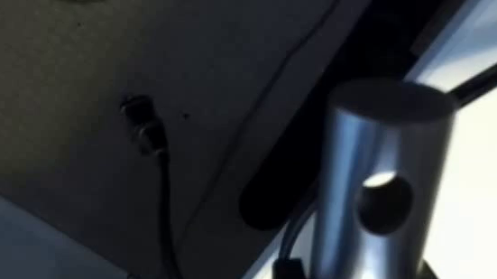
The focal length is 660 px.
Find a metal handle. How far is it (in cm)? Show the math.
Position in the image: (383, 170)
Edge pixels: (313, 232), (422, 258)
Apparent size = sqrt((422 - 313)^2 + (258 - 232)^2) = 112 px
Actual size ≈ 2.4 cm
Distance = focal length * actual size / apparent size = 660 * 2.4 / 112 = 14.1 cm
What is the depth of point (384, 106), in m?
0.13
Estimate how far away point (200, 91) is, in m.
1.00
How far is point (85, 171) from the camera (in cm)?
106.5
